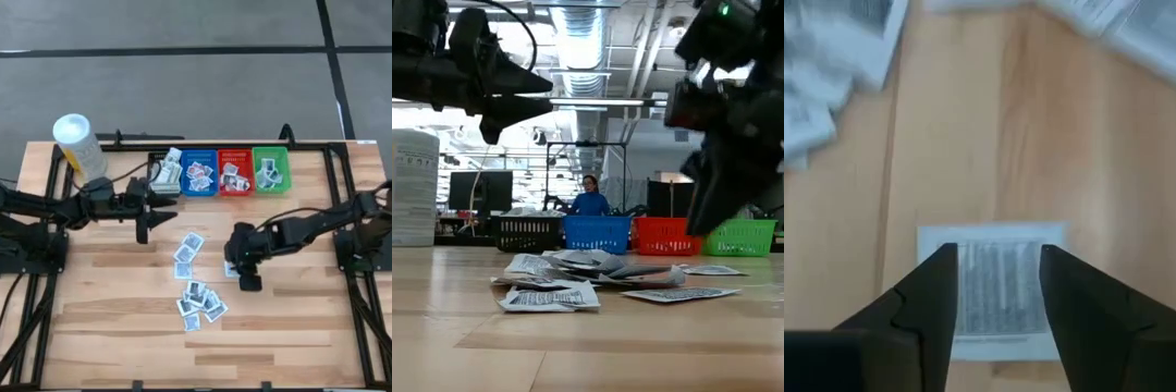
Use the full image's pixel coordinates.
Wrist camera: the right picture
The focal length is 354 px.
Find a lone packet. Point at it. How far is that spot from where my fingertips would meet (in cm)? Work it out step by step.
Where the fingertips would meet: pixel (1000, 258), depth ≈ 10.9 cm
Lone packet: pixel (1001, 285), depth ≈ 13.4 cm
Ahead = object depth - fingertip depth = 13.4 - 10.9 = 2.5 cm
Right of the fingertips ≈ 0.3 cm
Down from the fingertips ≈ 1.5 cm
Distance = √(ahead² + right² + down²) = √(2.5² + 0.3² + 1.5²) = 2.9 cm
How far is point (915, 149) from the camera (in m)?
0.146
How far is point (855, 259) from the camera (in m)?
0.139
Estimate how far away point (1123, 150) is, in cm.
14.1
